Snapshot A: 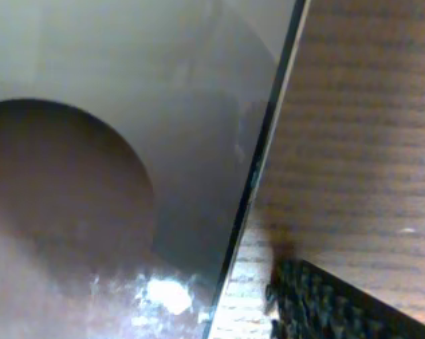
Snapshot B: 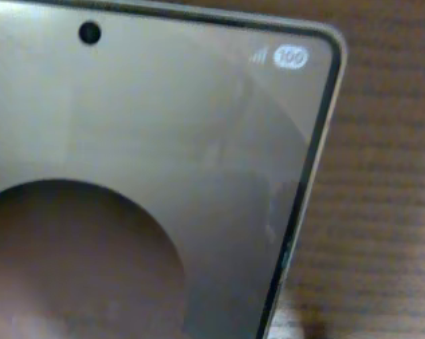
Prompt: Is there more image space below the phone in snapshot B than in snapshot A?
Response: no

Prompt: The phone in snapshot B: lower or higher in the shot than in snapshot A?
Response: lower

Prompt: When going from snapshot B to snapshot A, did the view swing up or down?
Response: down

